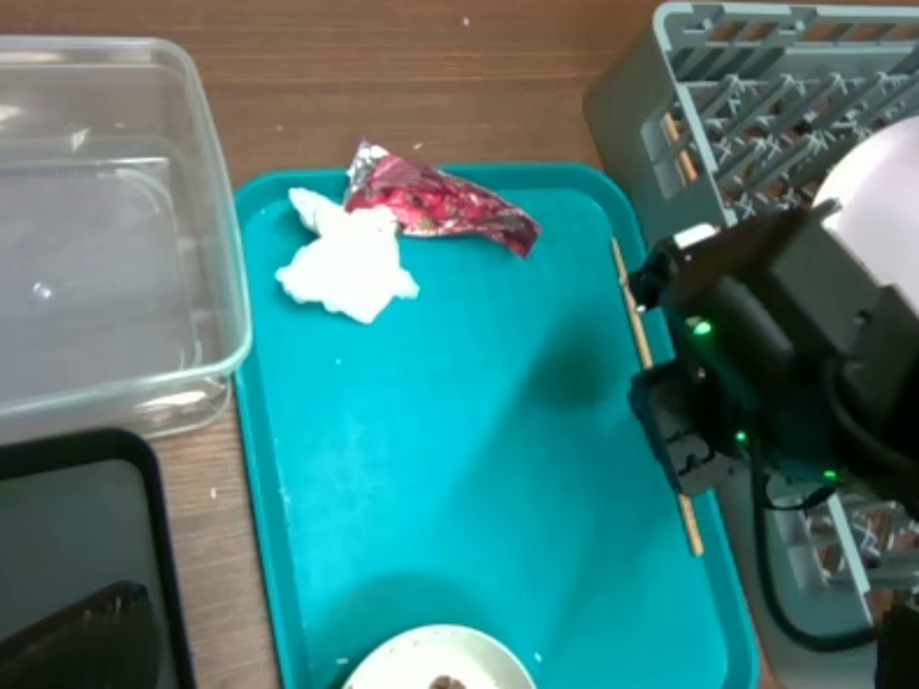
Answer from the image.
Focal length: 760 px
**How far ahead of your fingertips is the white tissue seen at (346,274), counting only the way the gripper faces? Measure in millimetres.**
374 millimetres.

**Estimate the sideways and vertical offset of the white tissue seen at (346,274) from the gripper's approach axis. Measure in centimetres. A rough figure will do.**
The in-plane displacement from the gripper axis to the white tissue seen at (346,274) amounts to 11 centimetres to the left and 9 centimetres down.

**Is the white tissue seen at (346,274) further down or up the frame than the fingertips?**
In the frame, the white tissue seen at (346,274) appears further up.

